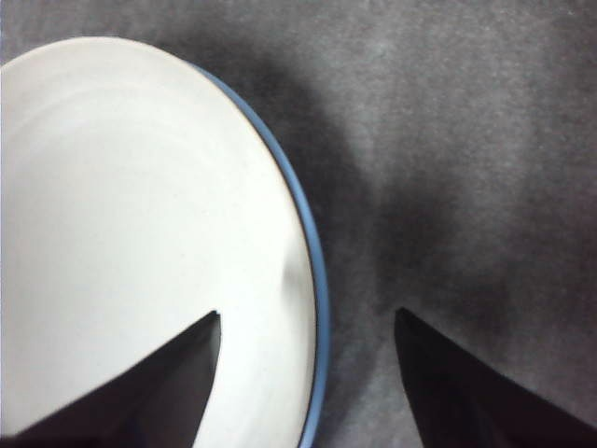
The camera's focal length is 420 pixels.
**Question:** To aim at the white plate near (x=141, y=234), where should the TCP go, across and up or down (cm)? Number only. Use signs: + is right and up.
**Answer:** (-7.0, +0.4)

**Question:** How much does the wrist need to advance for the fingertips to be even with the white plate near (x=141, y=234) (cm)? Number only.
**Answer:** 5.9

